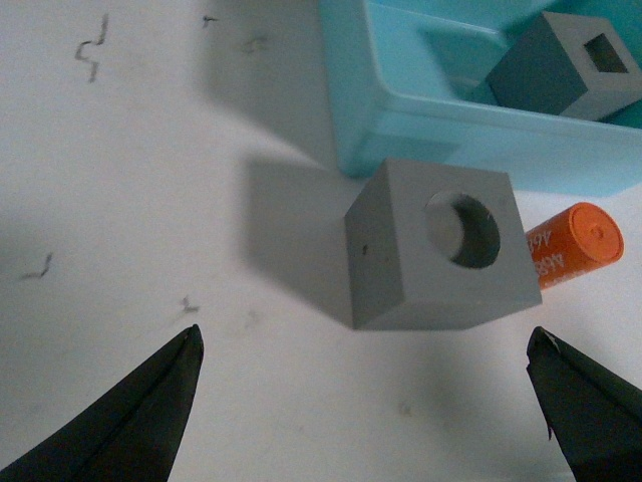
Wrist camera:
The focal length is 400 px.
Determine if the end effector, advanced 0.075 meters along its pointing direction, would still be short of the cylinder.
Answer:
yep
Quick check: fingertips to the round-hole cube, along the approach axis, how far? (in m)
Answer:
0.122 meters
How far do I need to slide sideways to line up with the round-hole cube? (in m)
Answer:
0.058 meters right
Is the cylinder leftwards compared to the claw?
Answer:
nope
